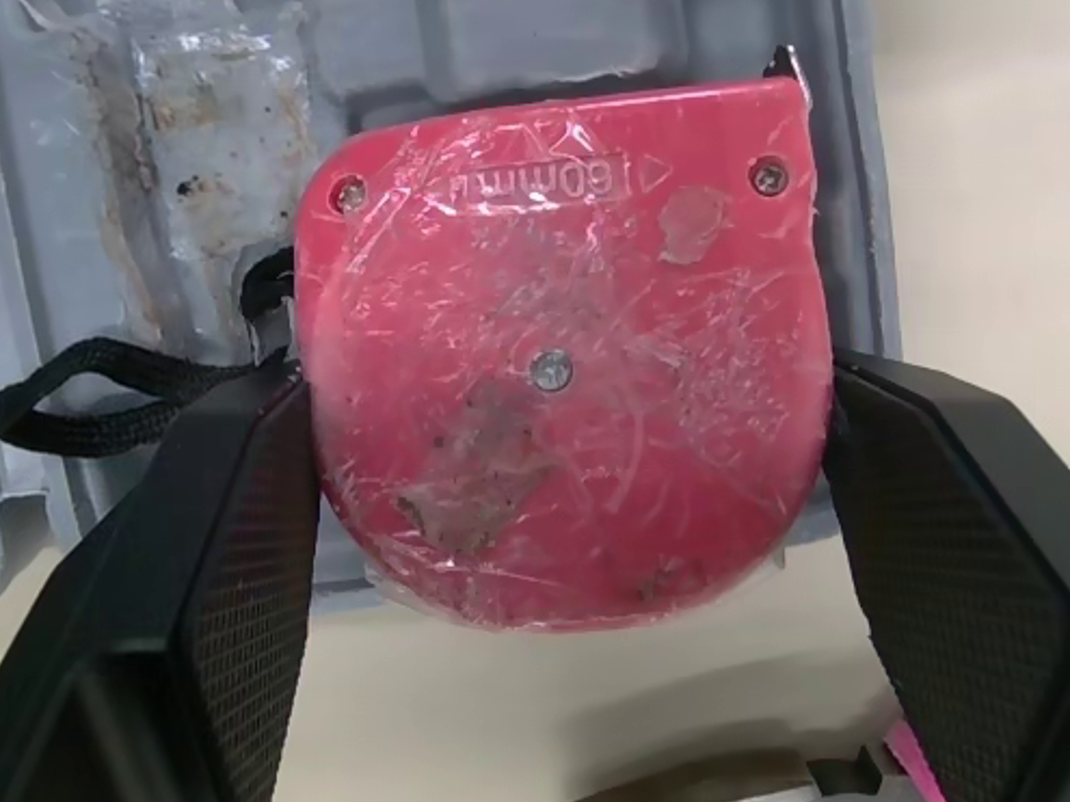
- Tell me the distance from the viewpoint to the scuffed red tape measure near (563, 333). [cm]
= 9.0
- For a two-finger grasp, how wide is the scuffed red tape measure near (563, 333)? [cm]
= 5.5
